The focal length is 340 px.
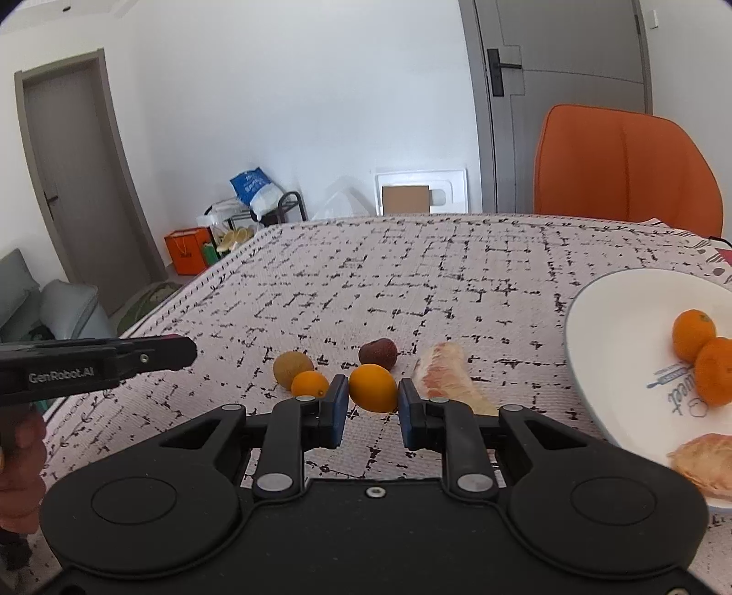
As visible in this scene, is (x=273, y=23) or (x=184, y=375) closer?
(x=184, y=375)

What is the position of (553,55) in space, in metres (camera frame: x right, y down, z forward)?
(0.780, -1.084, 1.057)

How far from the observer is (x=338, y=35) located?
1.303 meters

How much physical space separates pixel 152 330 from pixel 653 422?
0.453 meters

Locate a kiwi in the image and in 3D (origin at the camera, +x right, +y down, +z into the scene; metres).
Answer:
[293, 367], at (-0.055, 0.044, 0.219)

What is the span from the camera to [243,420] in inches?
3.26

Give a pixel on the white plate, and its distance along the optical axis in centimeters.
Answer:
(609, 302), 20.2 centimeters

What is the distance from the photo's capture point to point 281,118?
5.405 ft

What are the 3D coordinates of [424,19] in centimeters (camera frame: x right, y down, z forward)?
(22.0, -128.7, 115.3)

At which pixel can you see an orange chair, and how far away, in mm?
[627,165], 538 mm

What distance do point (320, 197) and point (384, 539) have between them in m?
1.942

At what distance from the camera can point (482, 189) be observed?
1538 mm

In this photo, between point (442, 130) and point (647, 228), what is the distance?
4.324ft

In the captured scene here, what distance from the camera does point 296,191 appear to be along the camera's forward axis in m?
1.879

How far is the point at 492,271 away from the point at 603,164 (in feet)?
1.603

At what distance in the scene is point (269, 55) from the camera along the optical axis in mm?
1437

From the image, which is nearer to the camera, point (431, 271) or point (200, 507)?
point (200, 507)

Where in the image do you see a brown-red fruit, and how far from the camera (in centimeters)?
(379,353), 22.2 centimeters

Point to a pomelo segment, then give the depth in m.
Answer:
(446, 375), 0.195 m

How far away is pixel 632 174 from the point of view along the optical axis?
0.537 m

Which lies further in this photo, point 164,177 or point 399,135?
point 164,177

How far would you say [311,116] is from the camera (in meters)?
1.602
